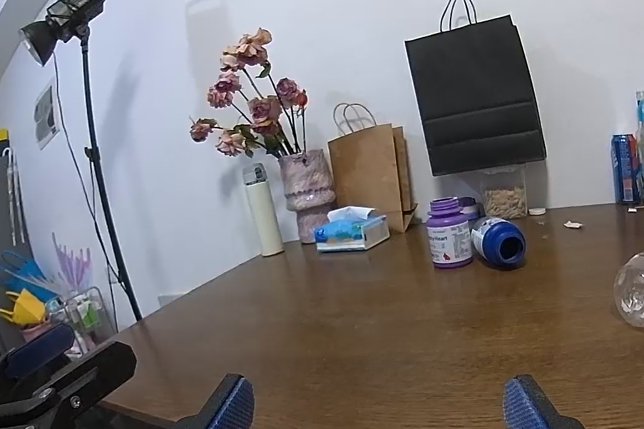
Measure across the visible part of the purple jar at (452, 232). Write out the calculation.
Actual span ≈ 6.3 cm
Edge pixels: (427, 235), (469, 231)
Span in pixels = √((469 - 427)² + (235 - 231)²) = 42 px
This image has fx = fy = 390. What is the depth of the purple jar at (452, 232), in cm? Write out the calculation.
Distance = focal length × actual span / span in pixels = 390 × 6.3 / 42 = 58.5 cm
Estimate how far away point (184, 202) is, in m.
1.244
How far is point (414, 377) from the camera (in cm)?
30.9
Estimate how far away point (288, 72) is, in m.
0.966
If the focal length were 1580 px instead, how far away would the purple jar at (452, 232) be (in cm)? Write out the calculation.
Distance = focal length × actual span / span in pixels = 1580 × 6.3 / 42 = 237.0 cm
